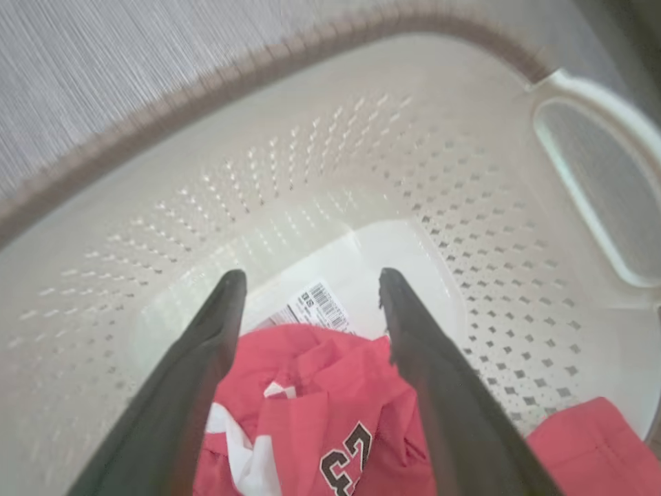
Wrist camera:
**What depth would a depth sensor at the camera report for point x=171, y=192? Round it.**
approx. 16 cm

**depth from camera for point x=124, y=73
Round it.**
approx. 26 cm

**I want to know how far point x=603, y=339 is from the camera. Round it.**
approx. 17 cm

